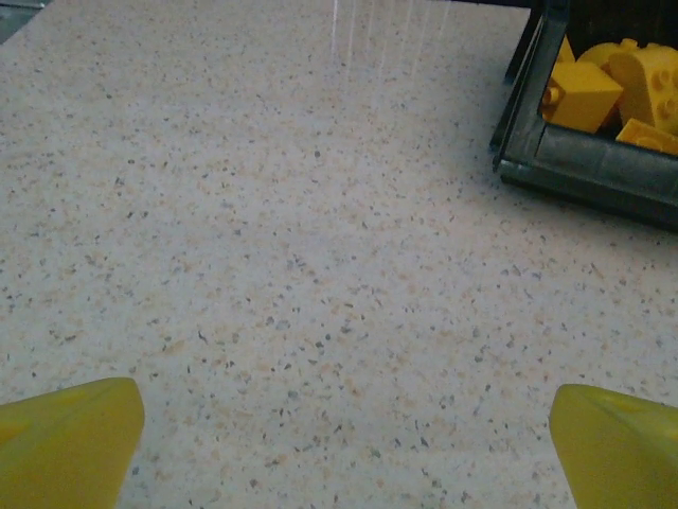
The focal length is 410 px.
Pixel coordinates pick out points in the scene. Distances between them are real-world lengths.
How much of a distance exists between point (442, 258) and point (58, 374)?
16.0cm

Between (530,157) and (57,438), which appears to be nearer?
(57,438)

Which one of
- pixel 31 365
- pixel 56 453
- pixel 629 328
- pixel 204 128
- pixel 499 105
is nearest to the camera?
pixel 56 453

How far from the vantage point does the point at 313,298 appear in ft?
0.567

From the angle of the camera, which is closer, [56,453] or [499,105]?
[56,453]

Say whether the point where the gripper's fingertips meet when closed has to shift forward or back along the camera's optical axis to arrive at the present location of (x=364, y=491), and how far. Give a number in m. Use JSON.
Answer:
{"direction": "forward", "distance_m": 0.037}

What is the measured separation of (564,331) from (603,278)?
41 mm

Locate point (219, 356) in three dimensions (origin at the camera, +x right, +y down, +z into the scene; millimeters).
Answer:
(-44, 38, 154)

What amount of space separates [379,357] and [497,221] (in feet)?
0.329

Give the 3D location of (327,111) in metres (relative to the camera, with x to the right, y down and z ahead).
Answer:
(-0.007, -0.089, 0.259)

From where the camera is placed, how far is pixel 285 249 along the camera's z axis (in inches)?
7.40

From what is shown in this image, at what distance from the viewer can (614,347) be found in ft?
0.554

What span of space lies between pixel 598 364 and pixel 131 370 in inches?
7.05

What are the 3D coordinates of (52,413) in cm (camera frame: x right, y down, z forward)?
(-5.1, 2.9, 7.3)

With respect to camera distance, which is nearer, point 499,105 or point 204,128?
point 204,128

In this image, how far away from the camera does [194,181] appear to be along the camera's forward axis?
0.211 m

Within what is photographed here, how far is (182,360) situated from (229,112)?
0.160m

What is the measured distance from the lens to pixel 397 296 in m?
0.177

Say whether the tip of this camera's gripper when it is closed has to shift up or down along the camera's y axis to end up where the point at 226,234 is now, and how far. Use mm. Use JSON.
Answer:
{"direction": "up", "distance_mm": 43}

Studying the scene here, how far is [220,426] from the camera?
0.138 metres

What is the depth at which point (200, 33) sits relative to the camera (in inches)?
12.29

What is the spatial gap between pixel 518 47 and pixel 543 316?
19.9cm

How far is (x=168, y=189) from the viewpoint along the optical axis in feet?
0.676

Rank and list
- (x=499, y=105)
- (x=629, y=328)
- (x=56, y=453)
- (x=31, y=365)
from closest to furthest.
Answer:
(x=56, y=453)
(x=31, y=365)
(x=629, y=328)
(x=499, y=105)

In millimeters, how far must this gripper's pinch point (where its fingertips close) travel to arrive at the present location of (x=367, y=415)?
57

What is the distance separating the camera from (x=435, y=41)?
1.095 ft

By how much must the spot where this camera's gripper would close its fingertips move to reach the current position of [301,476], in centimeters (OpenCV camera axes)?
(-1.3, 3.7, 3.8)
